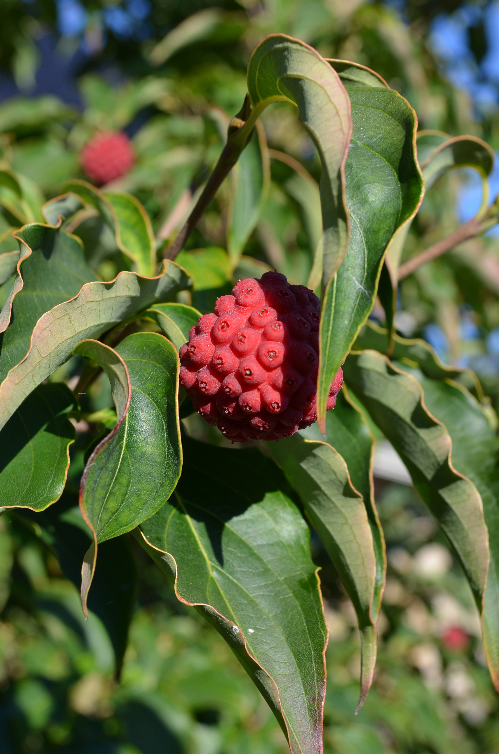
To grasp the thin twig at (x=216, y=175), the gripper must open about 0.2 cm.
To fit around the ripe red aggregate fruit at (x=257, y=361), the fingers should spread 2.4 cm.
